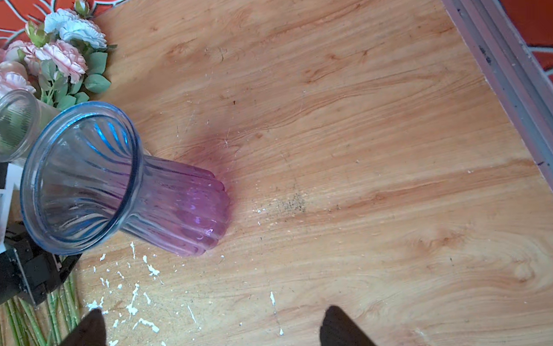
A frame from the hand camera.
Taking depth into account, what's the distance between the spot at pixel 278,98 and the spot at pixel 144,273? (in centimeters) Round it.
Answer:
about 29 centimeters
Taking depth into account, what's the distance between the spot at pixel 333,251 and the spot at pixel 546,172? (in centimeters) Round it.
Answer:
about 22 centimeters
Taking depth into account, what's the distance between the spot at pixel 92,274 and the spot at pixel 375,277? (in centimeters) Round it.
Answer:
about 37 centimeters
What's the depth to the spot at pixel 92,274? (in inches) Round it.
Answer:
about 15 inches
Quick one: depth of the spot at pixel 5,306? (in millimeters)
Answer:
about 382 millimeters
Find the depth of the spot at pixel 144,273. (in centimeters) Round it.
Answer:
about 37 centimeters
